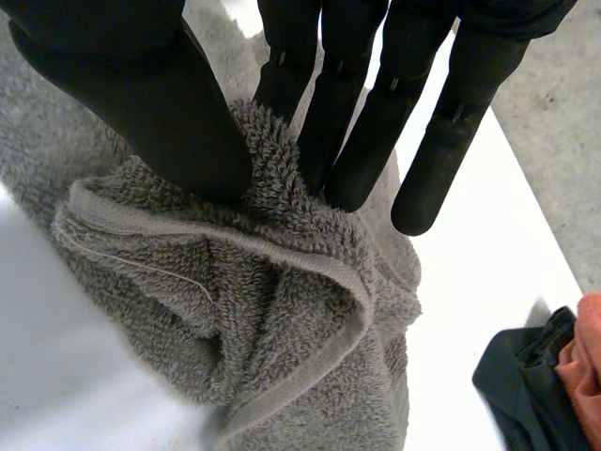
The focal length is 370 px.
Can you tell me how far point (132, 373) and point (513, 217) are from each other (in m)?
0.51

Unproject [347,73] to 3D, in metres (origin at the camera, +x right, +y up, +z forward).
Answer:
(0.017, 0.051, 0.127)

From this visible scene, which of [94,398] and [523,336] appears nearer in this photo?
[94,398]

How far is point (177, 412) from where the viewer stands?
155 millimetres

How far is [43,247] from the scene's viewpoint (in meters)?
0.14

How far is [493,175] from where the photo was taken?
0.51 m

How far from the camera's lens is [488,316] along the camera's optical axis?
0.36 metres

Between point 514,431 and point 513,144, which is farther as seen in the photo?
point 513,144

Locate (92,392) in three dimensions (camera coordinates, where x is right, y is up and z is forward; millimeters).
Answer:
(-79, -66, 141)

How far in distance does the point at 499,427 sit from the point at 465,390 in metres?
0.05

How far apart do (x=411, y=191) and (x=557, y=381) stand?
0.27 metres

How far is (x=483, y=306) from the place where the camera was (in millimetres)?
358

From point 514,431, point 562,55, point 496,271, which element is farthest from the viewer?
point 562,55

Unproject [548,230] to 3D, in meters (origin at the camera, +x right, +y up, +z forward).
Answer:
(0.400, -0.013, 0.583)

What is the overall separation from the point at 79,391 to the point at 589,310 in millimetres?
417

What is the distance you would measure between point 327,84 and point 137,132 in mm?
76

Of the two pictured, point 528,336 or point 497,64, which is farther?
point 528,336

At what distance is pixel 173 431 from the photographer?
0.510 ft

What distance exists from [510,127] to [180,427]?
2.116 feet

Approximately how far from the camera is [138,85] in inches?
2.40

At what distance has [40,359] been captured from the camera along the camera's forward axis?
13.5 centimetres

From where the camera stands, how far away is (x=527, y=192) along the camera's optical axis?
57.6cm

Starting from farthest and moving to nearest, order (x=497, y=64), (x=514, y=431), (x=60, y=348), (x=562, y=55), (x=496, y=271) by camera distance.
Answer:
(x=562, y=55), (x=496, y=271), (x=514, y=431), (x=60, y=348), (x=497, y=64)
